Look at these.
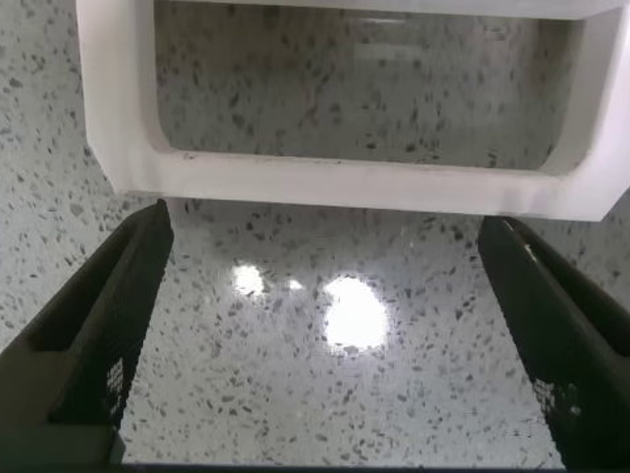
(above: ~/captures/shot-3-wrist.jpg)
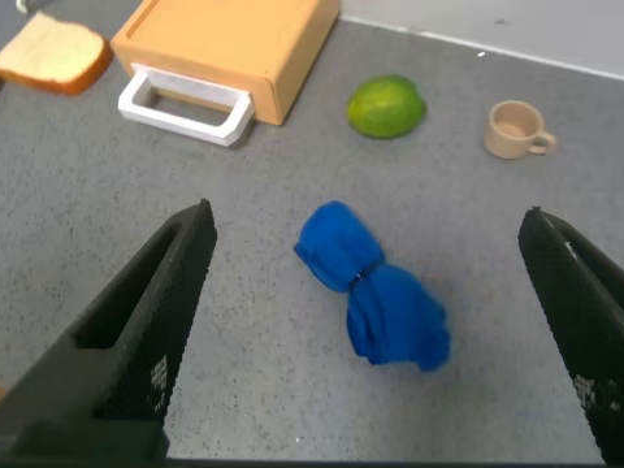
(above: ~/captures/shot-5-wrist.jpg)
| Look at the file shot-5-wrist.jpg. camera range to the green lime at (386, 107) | 0.44 m |
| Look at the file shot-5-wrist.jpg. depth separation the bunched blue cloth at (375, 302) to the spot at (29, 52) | 0.20 m |
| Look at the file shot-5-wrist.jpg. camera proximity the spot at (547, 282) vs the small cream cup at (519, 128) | the spot at (547, 282) |
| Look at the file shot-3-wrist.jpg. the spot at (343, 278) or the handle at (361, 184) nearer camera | the handle at (361, 184) |
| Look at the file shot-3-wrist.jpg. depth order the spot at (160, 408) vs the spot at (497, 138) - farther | the spot at (160, 408) |
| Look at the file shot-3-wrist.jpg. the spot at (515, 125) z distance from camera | 0.15 m |
